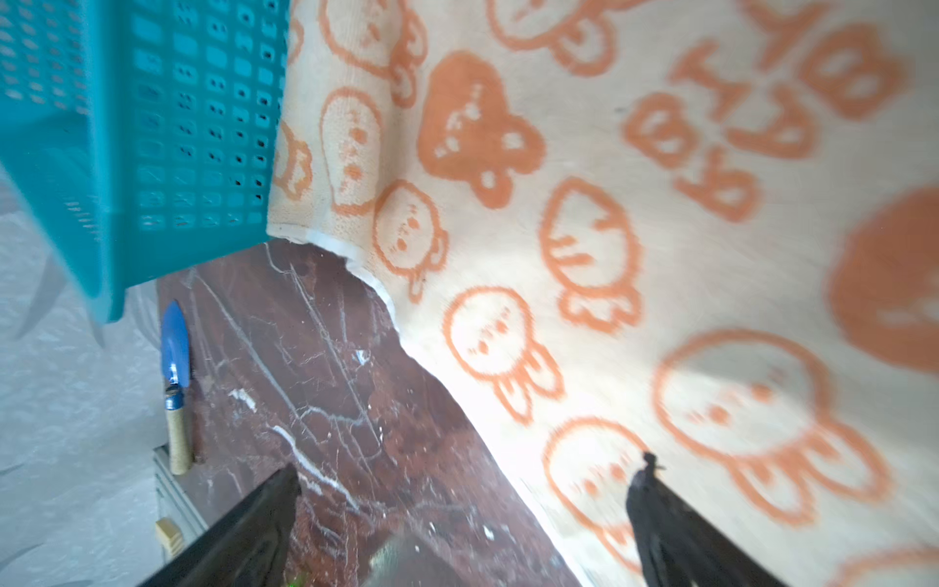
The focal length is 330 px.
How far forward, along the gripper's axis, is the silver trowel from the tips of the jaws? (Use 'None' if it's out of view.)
None

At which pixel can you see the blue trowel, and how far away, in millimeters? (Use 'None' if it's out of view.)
(175, 350), 384 millimetres

